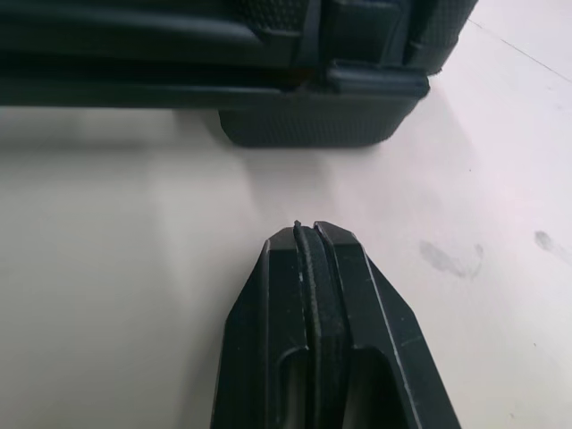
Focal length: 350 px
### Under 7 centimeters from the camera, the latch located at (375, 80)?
no

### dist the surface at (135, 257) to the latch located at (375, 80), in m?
I get 0.079 meters.

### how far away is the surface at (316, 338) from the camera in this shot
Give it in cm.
Approximately 5.8 centimeters.

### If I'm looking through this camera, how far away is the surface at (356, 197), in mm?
I'd estimate 116 millimeters.

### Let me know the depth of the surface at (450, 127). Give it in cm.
Roughly 14.2 centimeters.

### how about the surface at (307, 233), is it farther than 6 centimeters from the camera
yes

